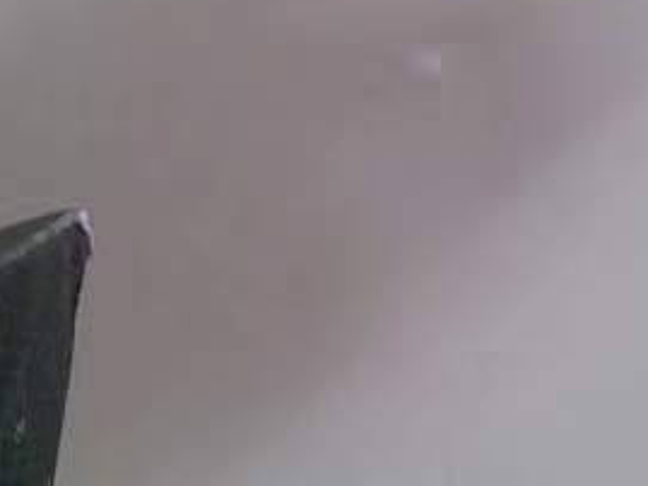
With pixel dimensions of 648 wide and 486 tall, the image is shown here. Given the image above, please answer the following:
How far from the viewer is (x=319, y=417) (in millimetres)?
136

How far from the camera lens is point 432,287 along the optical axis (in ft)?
0.48

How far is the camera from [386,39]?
0.475 feet

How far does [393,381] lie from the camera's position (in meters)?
0.14

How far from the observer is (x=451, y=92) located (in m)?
0.15

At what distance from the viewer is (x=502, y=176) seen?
0.15 m

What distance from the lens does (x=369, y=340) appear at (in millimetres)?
142

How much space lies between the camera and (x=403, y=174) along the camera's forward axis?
0.478ft
